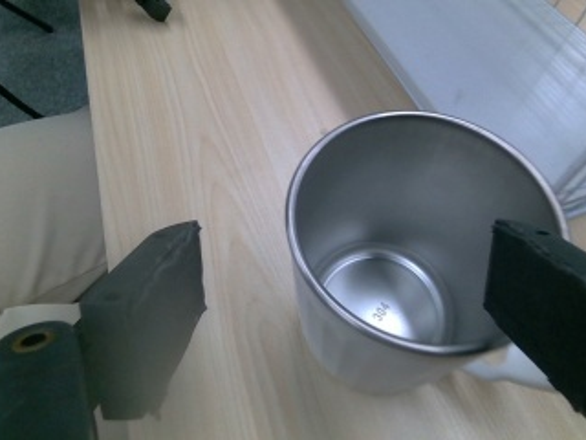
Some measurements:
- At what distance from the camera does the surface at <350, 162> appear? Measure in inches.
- 6.0 in.
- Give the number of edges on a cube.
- 12 edges
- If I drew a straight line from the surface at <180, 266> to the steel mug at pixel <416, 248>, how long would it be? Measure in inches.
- 5.5 in.
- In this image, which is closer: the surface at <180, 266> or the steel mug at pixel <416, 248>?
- The surface at <180, 266>.
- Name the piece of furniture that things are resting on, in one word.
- Table
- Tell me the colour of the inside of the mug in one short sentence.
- The inside of the mug is silver.
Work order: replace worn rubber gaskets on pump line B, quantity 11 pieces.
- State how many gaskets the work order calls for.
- 11 pieces
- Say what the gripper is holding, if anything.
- Nothing; its jaws are open.
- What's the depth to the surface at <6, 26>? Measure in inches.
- 55.7 in.
